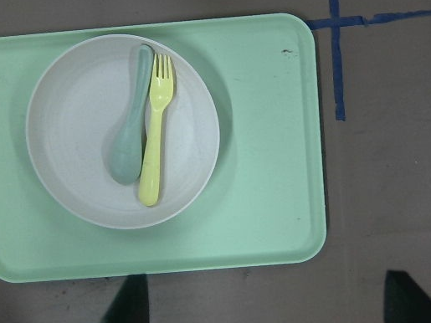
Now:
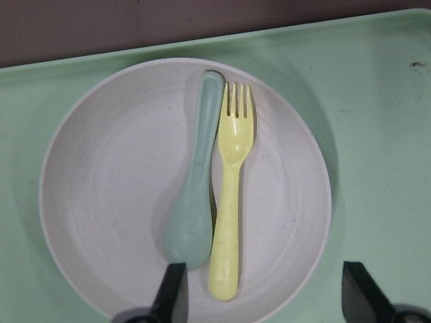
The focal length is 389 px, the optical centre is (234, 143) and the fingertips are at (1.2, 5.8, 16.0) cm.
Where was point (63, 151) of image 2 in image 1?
[44, 94]
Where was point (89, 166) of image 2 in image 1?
[62, 106]
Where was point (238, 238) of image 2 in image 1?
[160, 161]
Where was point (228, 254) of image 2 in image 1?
[153, 172]
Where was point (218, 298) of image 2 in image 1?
[145, 204]
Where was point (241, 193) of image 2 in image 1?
[164, 131]
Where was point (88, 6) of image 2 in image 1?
out of view
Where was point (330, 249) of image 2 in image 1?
[226, 175]
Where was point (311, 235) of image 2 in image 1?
[210, 162]
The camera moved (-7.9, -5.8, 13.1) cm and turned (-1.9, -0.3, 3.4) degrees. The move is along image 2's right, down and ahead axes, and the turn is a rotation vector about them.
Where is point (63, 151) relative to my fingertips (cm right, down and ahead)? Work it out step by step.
Same point in image 1: (44, 94)
Lens distortion: small
With the camera's turn undone = (44, 94) rotated by (1.9, 0.3, -3.4) degrees = (43, 92)
Shift in y = 92 - 151 = -59 px
Pixels from centre = 92 - 143 = -51 px
Depth = (focal length * move down - pixels from centre * move ahead) / shift = (389 * (-5.8) - (-51) * 13.1) / (-59) = (-2256.2 - (-668.1)) / (-59) = -1588.1 / (-59) = 26.9 cm
Right of the camera = (x - centre x) * depth / focal length = (63 - 234) * 26.9 / 389 = -11.8 cm
Down from the camera = (y - centre y) * depth / focal length = (151 - 143) * 26.9 / 389 = 0.6 cm
From the fingertips = (right, down, depth) - fingertips = (-11.8, 0.6, 26.9) - (1.2, 5.8, 16.0) = (-13.0, -5.2, 10.9) cm
Between the fingers? no
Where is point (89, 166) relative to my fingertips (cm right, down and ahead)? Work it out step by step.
Same point in image 1: (62, 106)
Lens distortion: small
With the camera's turn undone = (62, 106) rotated by (1.9, 0.3, -3.4) degrees = (62, 103)
Shift in y = 103 - 166 = -63 px
Pixels from centre = 103 - 143 = -40 px
Depth = (focal length * move down - pixels from centre * move ahead) / shift = (389 * (-5.8) - (-40) * 13.1) / (-63) = (-2256.2 - (-524)) / (-63) = -1732.2 / (-63) = 27.5 cm
Right of the camera = (x - centre x) * depth / focal length = (89 - 234) * 27.5 / 389 = -10.3 cm
Down from the camera = (y - centre y) * depth / focal length = (166 - 143) * 27.5 / 389 = 1.6 cm
From the fingertips = (right, down, depth) - fingertips = (-10.3, 1.6, 27.5) - (1.2, 5.8, 16.0) = (-11.5, -4.2, 11.5) cm
Between the fingers? no
